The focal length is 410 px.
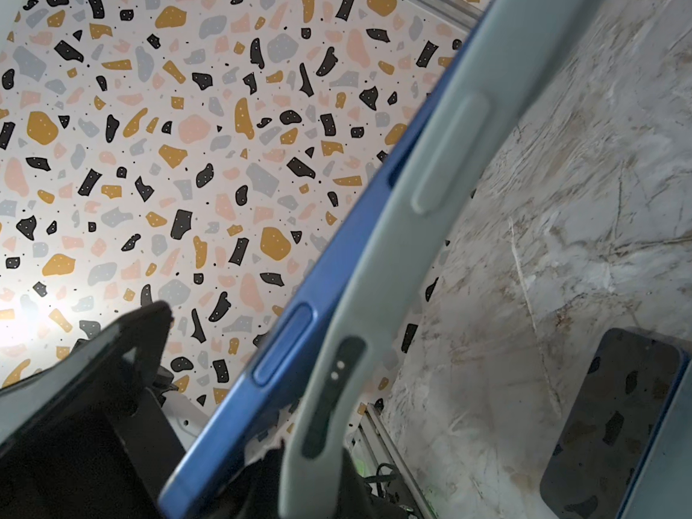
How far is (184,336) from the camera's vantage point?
2.522 ft

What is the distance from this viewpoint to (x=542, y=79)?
0.061 m

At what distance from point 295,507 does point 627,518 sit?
1.045 feet

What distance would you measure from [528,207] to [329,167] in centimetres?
37.5

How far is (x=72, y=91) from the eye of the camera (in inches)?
28.81

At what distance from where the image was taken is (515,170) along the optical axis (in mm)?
653

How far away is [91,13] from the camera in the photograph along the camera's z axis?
73.0 centimetres

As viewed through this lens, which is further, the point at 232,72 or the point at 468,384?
the point at 232,72

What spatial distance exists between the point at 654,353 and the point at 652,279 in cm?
6.7

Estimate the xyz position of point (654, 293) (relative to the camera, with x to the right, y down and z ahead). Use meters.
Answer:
(0.244, 0.024, 0.353)

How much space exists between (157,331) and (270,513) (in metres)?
0.061

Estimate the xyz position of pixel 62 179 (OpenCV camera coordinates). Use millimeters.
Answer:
(-555, -145, 733)

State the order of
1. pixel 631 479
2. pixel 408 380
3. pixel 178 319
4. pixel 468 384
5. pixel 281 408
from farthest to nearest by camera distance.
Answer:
pixel 178 319 → pixel 408 380 → pixel 468 384 → pixel 631 479 → pixel 281 408

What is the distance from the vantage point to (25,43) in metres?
0.718

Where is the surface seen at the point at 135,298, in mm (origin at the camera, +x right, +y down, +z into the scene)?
(-410, 69, 753)

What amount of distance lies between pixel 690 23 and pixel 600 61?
12.4cm

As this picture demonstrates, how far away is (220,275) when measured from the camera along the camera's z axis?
2.551 feet

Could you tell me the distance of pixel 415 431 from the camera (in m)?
0.607

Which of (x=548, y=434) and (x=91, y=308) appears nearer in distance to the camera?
(x=548, y=434)

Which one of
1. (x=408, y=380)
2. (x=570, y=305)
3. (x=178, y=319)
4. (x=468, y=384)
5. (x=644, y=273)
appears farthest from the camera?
(x=178, y=319)

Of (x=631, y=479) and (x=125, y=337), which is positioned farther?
(x=631, y=479)

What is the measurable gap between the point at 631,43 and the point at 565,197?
0.637 ft

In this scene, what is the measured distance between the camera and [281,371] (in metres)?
0.074
